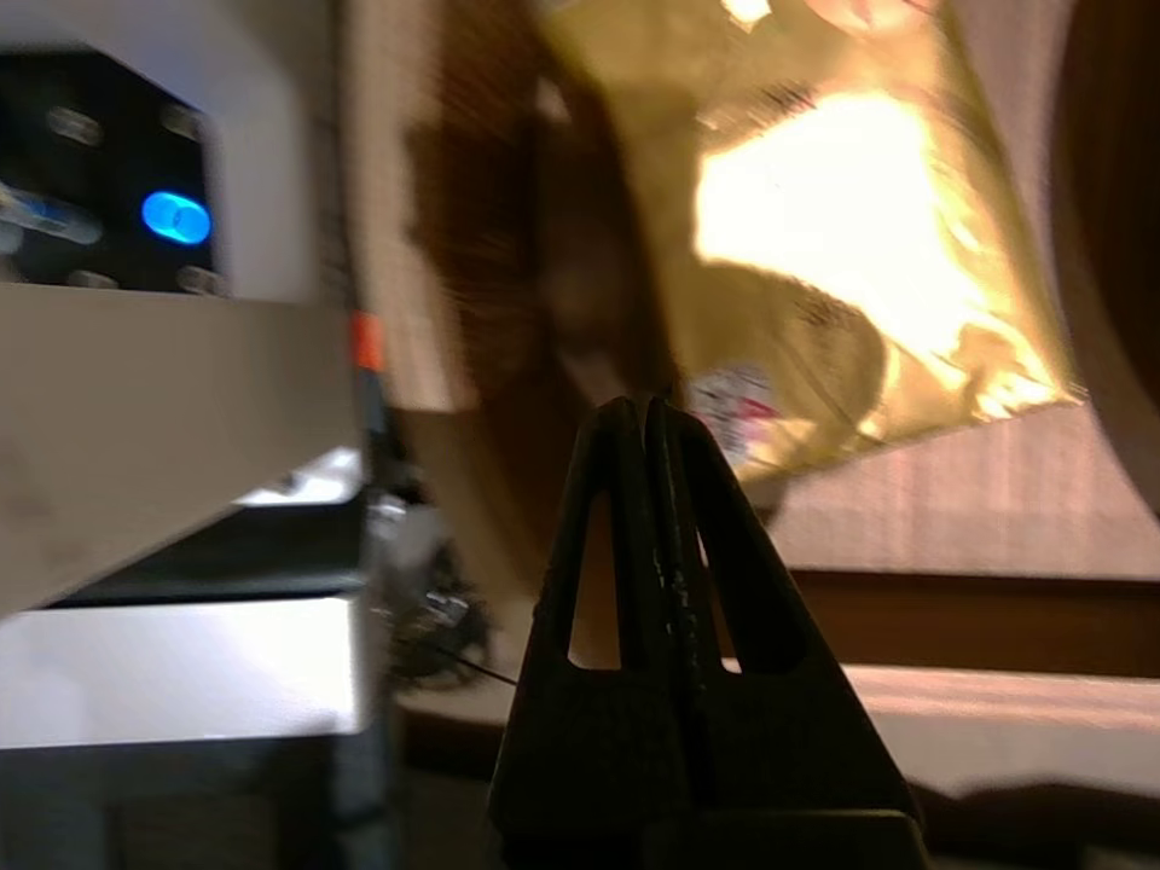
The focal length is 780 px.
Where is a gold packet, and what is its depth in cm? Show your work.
Pixel: (850, 285)
Opposite edges: (650, 261), (995, 136)
Size in pixels = √((995 − 650)² + (261 − 136)²) = 367 px
Physical size ≈ 8.4 cm
Depth = focal length × physical size ÷ size in pixels = 780 × 8.4 ÷ 367 = 17.9 cm
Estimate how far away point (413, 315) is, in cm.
17.0
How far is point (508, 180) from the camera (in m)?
0.220
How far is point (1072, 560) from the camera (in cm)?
24.5
